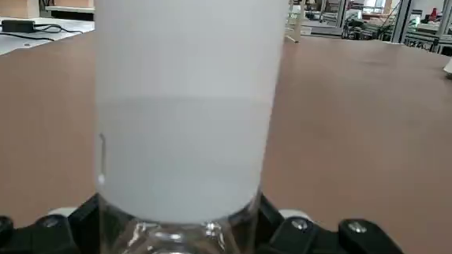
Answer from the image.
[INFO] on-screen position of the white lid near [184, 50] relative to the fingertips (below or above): above
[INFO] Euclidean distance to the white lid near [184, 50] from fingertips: 10 cm
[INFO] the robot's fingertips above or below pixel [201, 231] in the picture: above
